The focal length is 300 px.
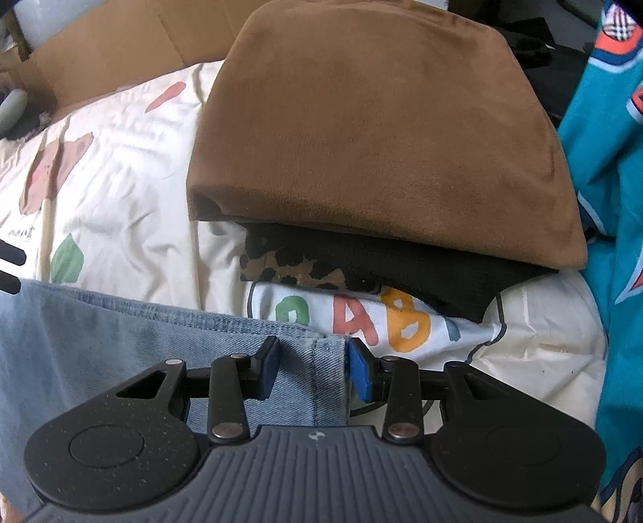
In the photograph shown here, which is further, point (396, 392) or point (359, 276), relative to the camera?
point (359, 276)

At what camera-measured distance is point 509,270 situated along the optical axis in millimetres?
148

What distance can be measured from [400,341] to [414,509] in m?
0.124

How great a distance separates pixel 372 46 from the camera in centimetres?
15.9

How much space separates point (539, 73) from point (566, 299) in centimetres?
30.5

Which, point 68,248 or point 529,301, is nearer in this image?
point 529,301

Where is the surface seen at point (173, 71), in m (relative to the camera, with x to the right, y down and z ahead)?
(-0.241, -0.333, 0.362)

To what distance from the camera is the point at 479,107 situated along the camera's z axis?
0.154 metres

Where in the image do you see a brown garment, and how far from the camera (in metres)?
(381, 133), 0.143 metres

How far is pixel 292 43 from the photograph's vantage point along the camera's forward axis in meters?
0.155

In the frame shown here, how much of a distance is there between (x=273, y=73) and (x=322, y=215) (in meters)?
0.097

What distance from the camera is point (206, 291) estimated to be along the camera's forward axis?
18.1cm

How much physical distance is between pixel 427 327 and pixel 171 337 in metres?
0.137

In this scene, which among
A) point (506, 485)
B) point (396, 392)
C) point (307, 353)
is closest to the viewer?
point (506, 485)

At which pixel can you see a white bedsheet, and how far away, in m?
(132, 201), 0.231 m

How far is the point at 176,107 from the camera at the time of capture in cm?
30.0

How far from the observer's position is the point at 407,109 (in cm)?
14.7

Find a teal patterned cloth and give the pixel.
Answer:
(611, 181)

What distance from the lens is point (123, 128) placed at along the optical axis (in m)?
0.300

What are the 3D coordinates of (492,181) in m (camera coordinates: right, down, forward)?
(0.095, -0.051, 0.140)
